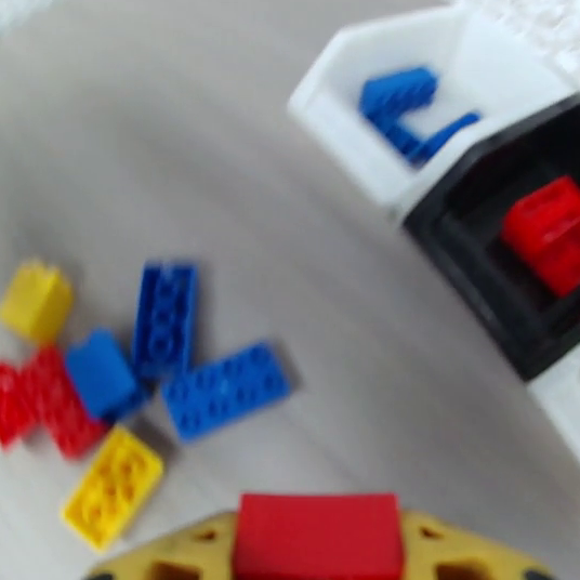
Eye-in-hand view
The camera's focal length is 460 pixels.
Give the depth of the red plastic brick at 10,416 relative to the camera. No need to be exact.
8 inches
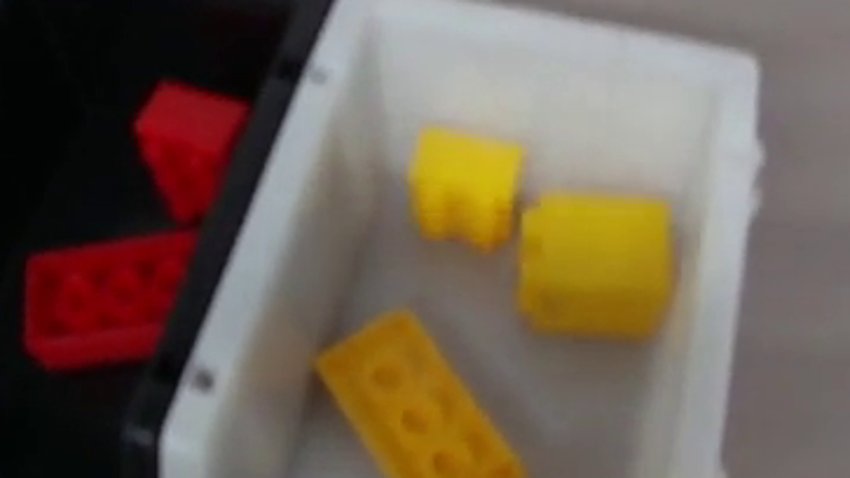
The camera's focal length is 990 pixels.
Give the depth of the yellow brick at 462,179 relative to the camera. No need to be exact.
12 inches
